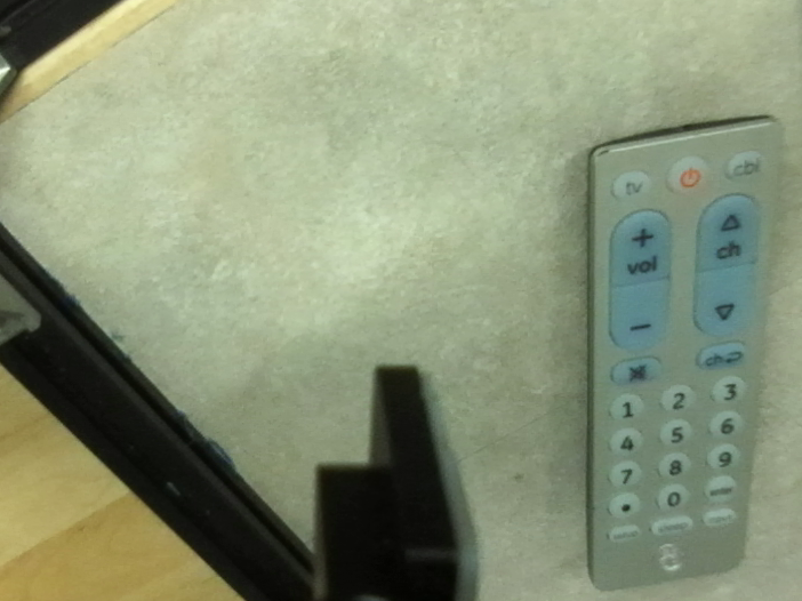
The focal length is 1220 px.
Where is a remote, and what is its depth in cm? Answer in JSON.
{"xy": [682, 183], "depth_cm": 30.7}
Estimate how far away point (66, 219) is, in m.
0.317
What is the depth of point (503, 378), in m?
0.364
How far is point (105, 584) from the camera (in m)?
0.401
